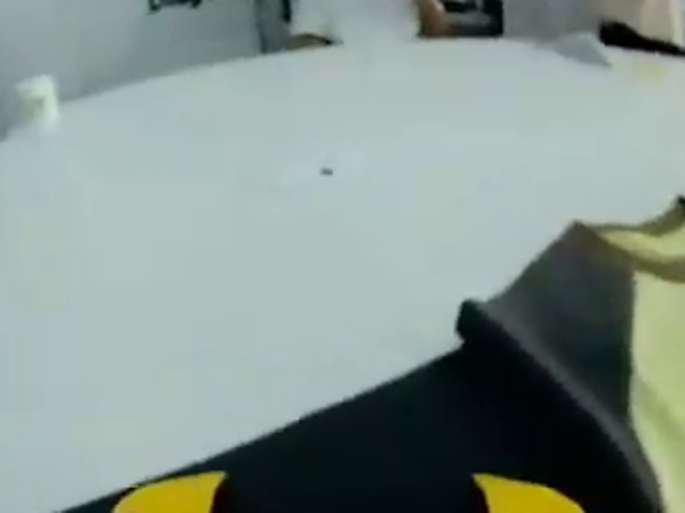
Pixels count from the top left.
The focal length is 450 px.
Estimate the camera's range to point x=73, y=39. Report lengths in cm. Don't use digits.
one hundred eighty-seven centimetres
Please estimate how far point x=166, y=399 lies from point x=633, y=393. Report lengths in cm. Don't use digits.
twenty centimetres
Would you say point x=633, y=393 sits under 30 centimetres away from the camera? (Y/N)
Y
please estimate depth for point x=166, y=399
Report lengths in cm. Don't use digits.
eighteen centimetres
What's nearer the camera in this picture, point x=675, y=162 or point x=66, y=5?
point x=675, y=162
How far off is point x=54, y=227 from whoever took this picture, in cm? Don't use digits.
thirty-two centimetres
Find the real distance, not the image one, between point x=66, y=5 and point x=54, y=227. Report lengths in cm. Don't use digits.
two hundred twenty-seven centimetres
